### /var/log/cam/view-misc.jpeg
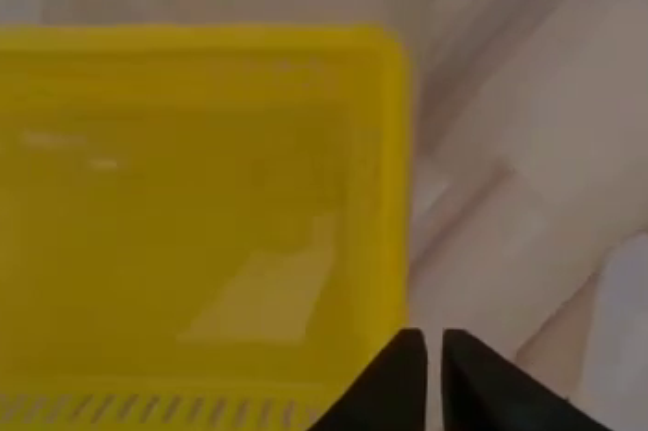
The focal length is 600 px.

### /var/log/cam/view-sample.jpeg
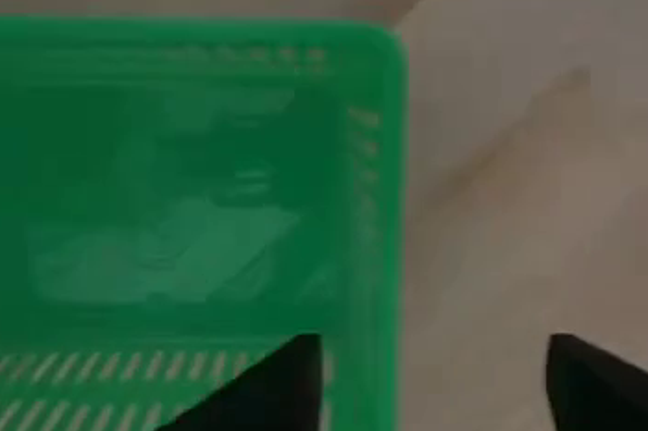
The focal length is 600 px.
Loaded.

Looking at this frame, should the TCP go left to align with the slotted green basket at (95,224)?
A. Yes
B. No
A
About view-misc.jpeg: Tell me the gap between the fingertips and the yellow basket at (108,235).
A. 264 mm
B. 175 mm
A
